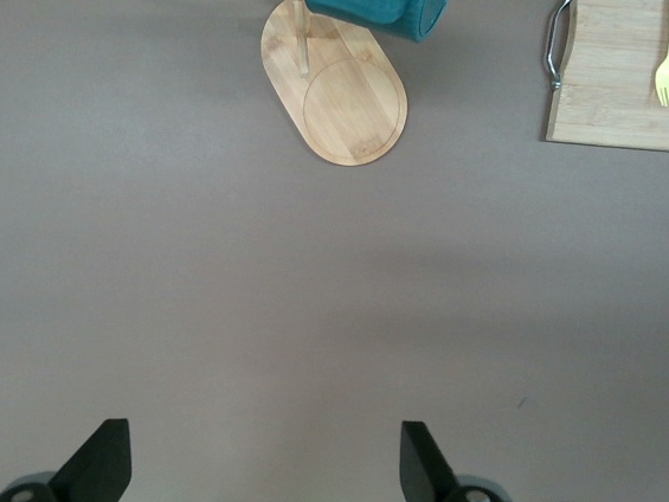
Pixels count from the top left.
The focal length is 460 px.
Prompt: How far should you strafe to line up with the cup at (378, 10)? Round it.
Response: Looks like 7 cm right.

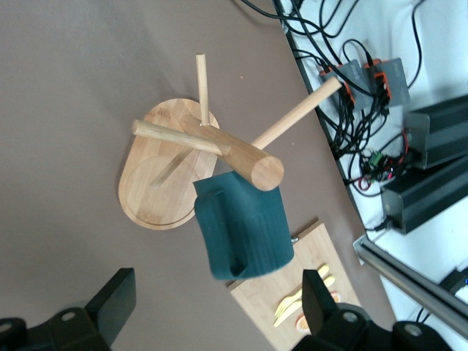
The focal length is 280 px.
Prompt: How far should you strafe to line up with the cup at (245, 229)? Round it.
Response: Looks like 2 cm right.

